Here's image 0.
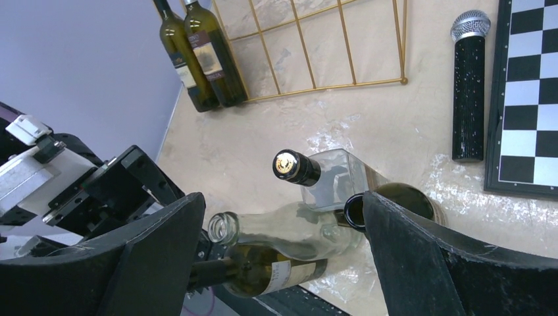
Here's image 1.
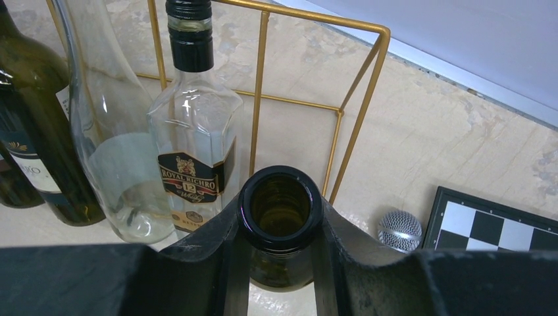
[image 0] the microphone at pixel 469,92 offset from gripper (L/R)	27.1 centimeters right
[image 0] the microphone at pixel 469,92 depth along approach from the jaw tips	27.0 centimeters
